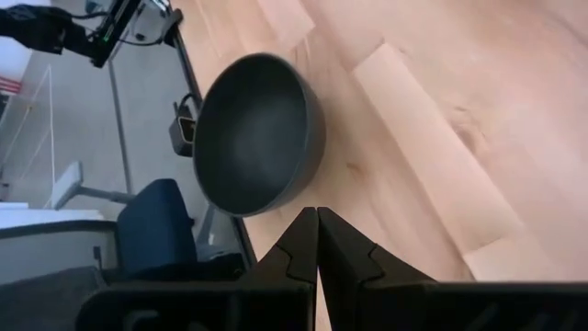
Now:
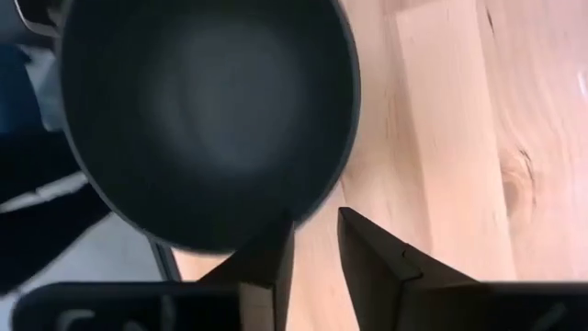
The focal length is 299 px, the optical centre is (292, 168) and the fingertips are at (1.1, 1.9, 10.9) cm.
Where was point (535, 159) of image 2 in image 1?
[471, 108]
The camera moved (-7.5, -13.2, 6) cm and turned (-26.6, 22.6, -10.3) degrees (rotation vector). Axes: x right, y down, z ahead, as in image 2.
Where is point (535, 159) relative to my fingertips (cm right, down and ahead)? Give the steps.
Match in image 1: (471, 108)
Lens distortion: small
Without the rotation = (471, 108) rotated by (26.6, -22.6, 10.3) degrees = (373, -13)
Shift in y = -13 - 159 = -172 px
Pixels from centre = -13 - 168 = -181 px
Depth = (focal length · move down - pixels from centre · move ahead) / shift = (299 · (-13.2) - (-181) · 6) / (-172) = (-3946.8 - (-1086)) / (-172) = -2860.8 / (-172) = 16.6 cm
Right of the camera ≈ 13.7 cm
Down from the camera ≈ -0.5 cm
From the fingertips = (right, down, depth) - fingertips = (13.7, -0.5, 16.6) - (1.1, 1.9, 10.9) = (12.6, -2.4, 5.7) cm
Between the fingers? no
